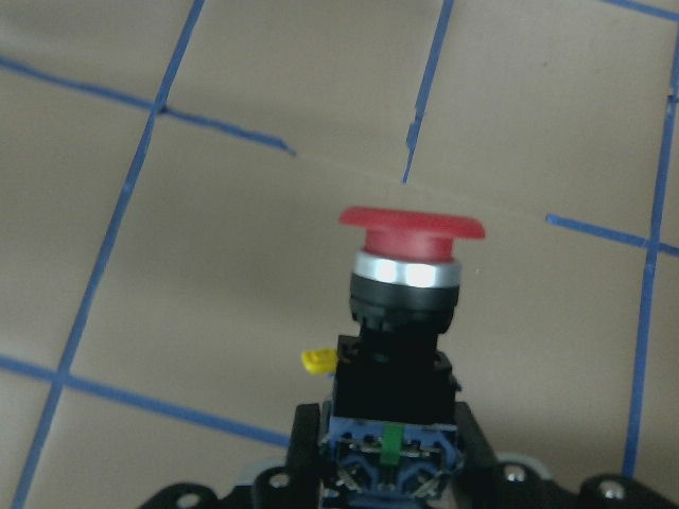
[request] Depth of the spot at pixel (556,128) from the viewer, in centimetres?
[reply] 47.1 cm
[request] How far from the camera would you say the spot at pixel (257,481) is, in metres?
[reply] 0.111 m
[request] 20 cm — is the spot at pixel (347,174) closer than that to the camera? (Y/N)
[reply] N
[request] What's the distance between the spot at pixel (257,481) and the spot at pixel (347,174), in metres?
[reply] 0.367 m
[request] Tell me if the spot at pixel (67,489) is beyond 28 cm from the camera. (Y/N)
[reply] Y
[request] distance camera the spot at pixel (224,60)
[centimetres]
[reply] 47.5 cm
